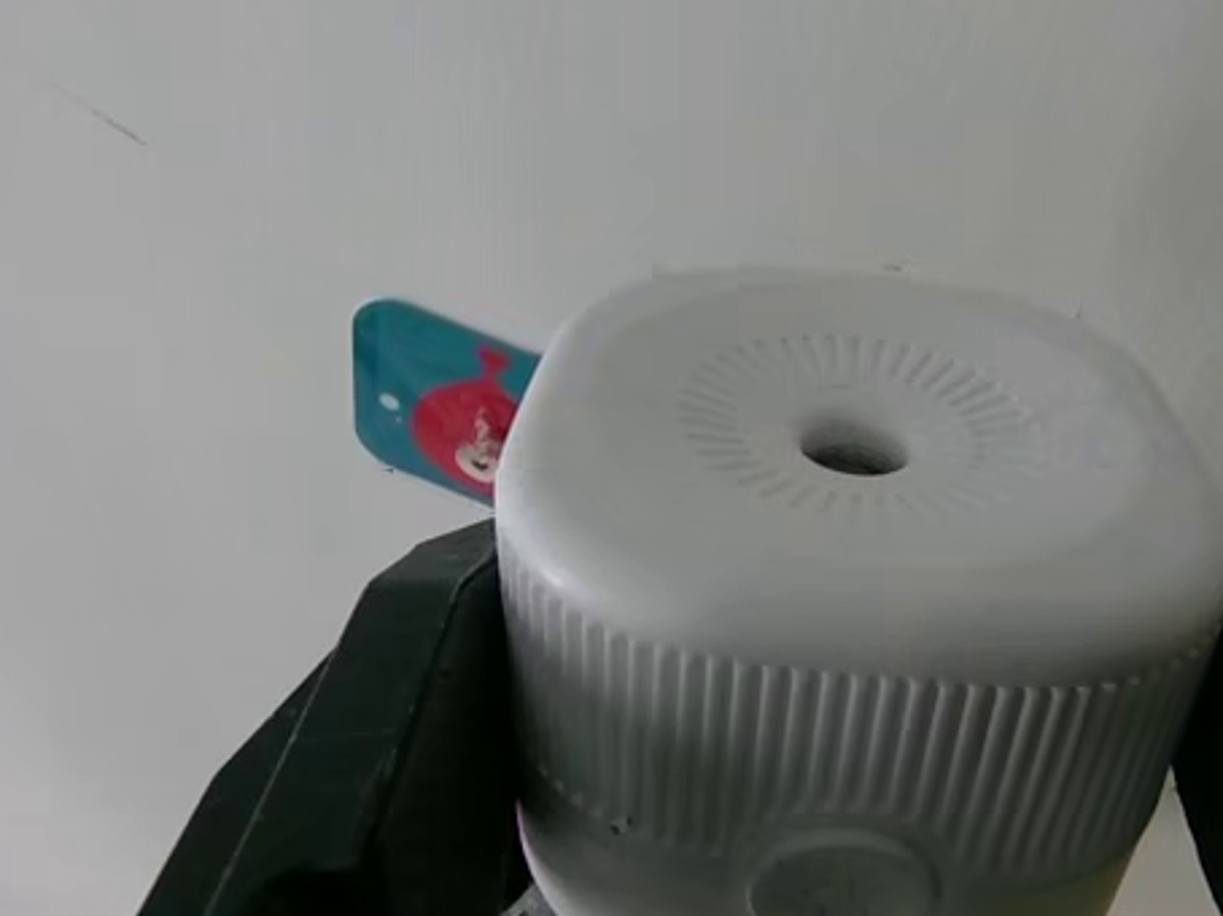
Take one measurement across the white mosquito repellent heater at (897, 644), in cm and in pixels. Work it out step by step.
Real size ≈ 4.8 cm
Endpoints: (511, 623), (1202, 662)
Size in the image = sqrt((1202 - 511)^2 + (662 - 623)^2) = 692 px
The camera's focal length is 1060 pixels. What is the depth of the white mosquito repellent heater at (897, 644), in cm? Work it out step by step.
Distance from the camera = focal length * real size / size in the image = 1060 * 4.8 / 692 = 7.4 cm
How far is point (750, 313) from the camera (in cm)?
9.8
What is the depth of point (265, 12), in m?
0.216
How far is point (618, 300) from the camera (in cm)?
9.7
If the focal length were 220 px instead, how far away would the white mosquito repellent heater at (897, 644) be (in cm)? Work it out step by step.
Distance from the camera = focal length * real size / size in the image = 220 * 4.8 / 692 = 1.5 cm
